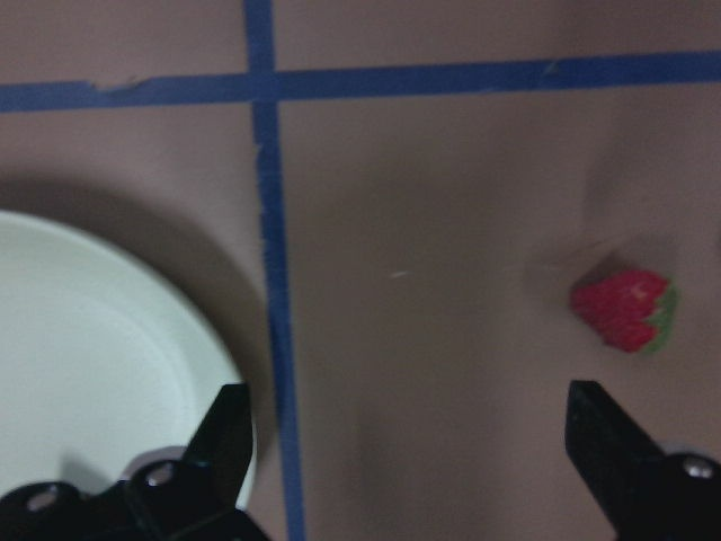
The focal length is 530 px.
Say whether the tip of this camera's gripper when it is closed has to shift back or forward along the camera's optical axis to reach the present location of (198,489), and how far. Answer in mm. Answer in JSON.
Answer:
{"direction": "back", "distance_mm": 62}

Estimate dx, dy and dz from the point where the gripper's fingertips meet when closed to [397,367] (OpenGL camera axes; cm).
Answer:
(-0.1, 0.0, -4.9)

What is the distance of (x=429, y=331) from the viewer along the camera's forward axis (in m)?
0.203

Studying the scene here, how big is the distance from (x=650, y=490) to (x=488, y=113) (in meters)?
0.124

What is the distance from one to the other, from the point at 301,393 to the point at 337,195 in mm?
81

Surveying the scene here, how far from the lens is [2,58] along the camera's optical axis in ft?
0.557

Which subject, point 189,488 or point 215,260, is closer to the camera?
point 189,488

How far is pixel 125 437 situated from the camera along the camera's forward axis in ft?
0.702

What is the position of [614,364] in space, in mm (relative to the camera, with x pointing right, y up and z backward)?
(97, -38, -209)

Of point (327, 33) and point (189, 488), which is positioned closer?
point (189, 488)

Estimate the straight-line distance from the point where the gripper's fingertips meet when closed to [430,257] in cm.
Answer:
5.6

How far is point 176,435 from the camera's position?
21.4cm

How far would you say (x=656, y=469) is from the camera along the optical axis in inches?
4.10

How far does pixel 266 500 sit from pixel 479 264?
136 millimetres

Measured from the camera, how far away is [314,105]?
177 millimetres

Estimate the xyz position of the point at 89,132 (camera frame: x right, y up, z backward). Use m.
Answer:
(-0.095, 0.046, -0.177)

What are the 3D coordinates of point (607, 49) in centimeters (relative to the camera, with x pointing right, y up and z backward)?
(7.9, 7.3, -17.3)

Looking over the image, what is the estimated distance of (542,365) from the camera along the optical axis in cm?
20.9

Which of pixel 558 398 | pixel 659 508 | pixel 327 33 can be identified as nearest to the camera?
pixel 659 508

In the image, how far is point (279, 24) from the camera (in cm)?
16.9

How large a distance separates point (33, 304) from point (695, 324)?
0.829ft

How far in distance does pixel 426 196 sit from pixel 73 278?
0.132m

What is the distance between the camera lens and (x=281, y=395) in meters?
0.210

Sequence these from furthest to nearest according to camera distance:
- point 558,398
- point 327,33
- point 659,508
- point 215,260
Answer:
point 558,398
point 215,260
point 327,33
point 659,508

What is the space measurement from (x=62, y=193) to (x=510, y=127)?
6.19 inches

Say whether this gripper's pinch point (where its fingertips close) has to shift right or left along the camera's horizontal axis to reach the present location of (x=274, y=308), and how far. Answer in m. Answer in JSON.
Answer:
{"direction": "left", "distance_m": 0.047}

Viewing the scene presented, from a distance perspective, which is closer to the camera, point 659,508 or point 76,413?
point 659,508
